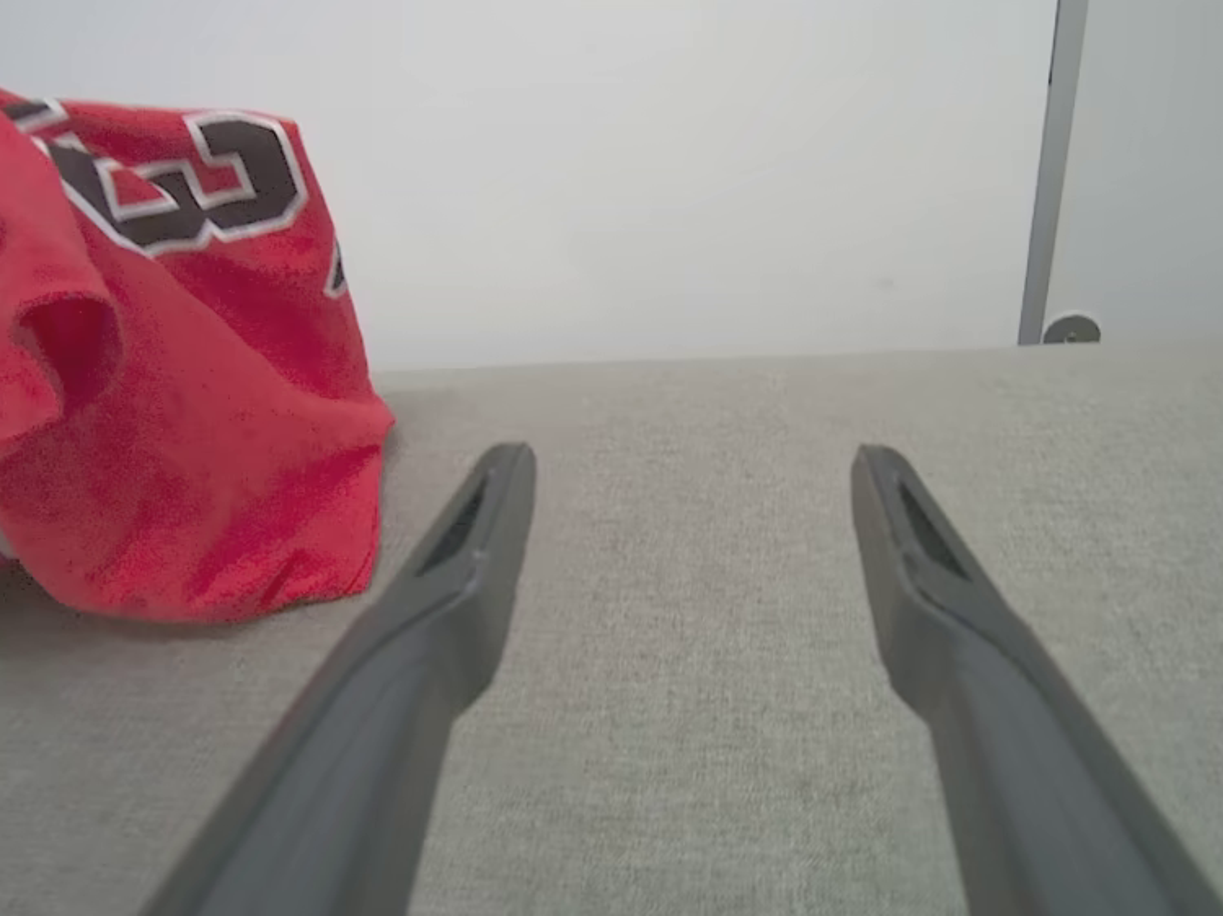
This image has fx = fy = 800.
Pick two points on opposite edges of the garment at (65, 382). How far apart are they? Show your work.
Actual span ≈ 14.0 cm
Endpoints: (31, 576), (116, 106)
Span in the image = sqrt((116 - 31)^2 + (576 - 106)^2) = 478 px
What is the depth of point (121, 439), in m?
0.226
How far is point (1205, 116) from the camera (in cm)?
56.5
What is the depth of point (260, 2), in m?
0.573
